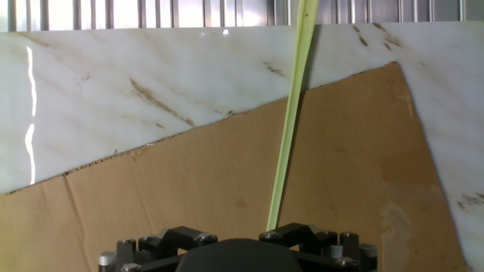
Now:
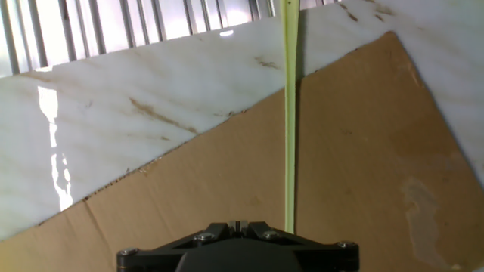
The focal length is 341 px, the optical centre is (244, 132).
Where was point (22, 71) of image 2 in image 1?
[19, 30]
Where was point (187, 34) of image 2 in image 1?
[201, 26]
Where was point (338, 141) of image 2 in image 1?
[330, 157]
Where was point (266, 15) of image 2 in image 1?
[281, 22]
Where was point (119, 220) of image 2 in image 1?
[98, 201]
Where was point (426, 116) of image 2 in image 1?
[415, 147]
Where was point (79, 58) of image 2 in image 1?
[83, 28]
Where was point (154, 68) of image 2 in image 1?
[161, 53]
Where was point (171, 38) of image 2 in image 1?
[183, 26]
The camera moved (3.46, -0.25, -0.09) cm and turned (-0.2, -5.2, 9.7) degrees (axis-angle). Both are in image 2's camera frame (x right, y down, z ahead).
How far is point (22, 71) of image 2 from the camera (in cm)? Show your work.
Match in image 1: (19, 30)
Lens distortion: small
With the camera's turn undone = (19, 30) rotated by (0.2, 5.2, -9.7) degrees = (48, 69)
Shift in x = 48 - 22 = 26 px
Pixels from centre = 48 - 244 = -196 px
Depth = (focal length × move right - pixels from centre × move ahead) / shift = (341 × 3.46 - (-196) × (-0.09)) / 26 = (1179.86 - 17.64) / 26 = 1162.22 / 26 = 44.7 cm
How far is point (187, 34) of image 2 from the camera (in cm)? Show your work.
Match in image 1: (201, 26)
Lens distortion: small
With the camera's turn undone = (201, 26) rotated by (0.2, 5.2, -9.7) degrees = (215, 32)
Shift in x = 215 - 187 = 28 px
Pixels from centre = 215 - 244 = -29 px
Depth = (focal length × move right - pixels from centre × move ahead) / shift = (341 × 3.46 - (-29) × (-0.09)) / 28 = (1179.86 - 2.61) / 28 = 1177.25 / 28 = 42.0 cm
